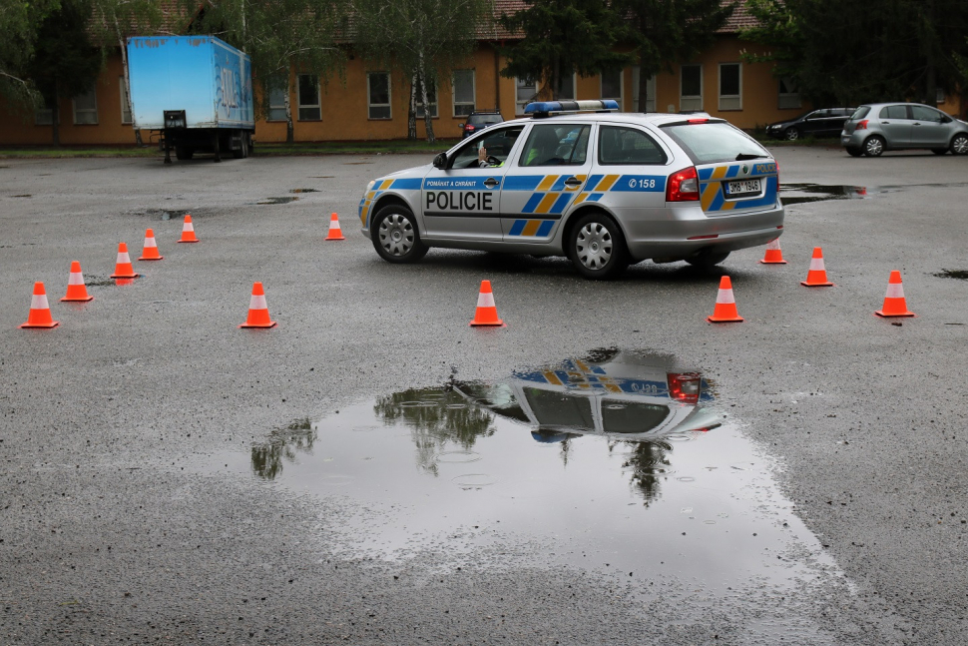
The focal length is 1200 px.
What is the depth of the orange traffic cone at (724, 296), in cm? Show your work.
Opposite edges: (725, 275), (725, 322)
Real size ≈ 37.9 cm
Size in pixels = 322 - 275 = 47 px
Distance = focal length * real size / size in pixels = 1200 * 37.9 / 47 = 967.7 cm
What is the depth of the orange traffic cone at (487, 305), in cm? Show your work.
Opposite edges: (486, 279), (486, 325)
Real size ≈ 37.6 cm
Size in pixels = 325 - 279 = 46 px
Distance = focal length * real size / size in pixels = 1200 * 37.6 / 46 = 980.9 cm
